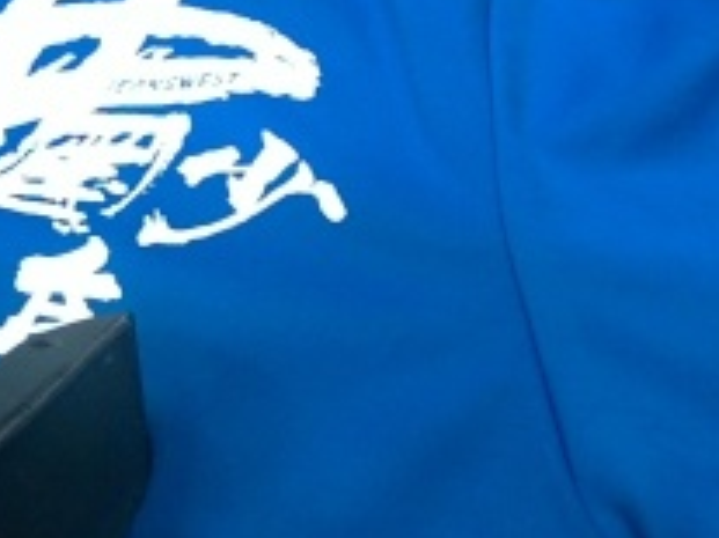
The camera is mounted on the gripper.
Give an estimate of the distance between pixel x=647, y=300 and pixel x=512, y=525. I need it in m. 0.032 meters
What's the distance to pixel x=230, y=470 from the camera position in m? 0.087 meters
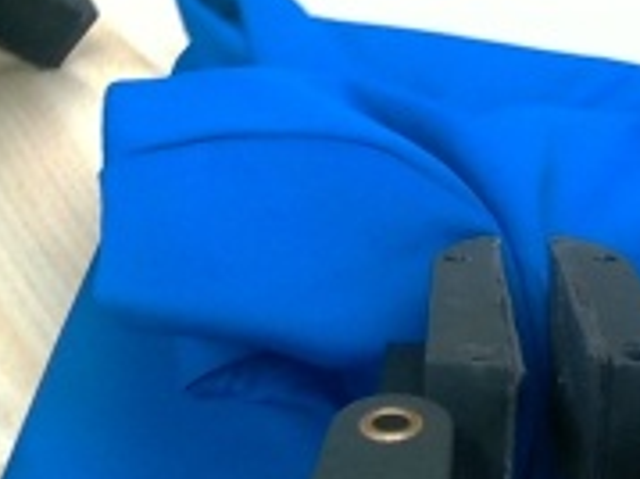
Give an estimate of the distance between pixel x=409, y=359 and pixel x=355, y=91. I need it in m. 0.075 meters
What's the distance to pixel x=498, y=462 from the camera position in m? 0.076 meters
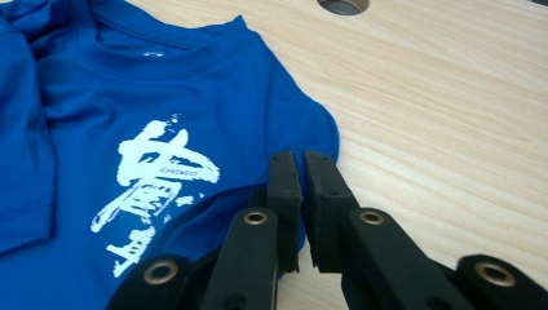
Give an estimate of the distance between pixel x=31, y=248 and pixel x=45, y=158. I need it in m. 0.053 meters
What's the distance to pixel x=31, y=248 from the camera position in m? 0.146 meters
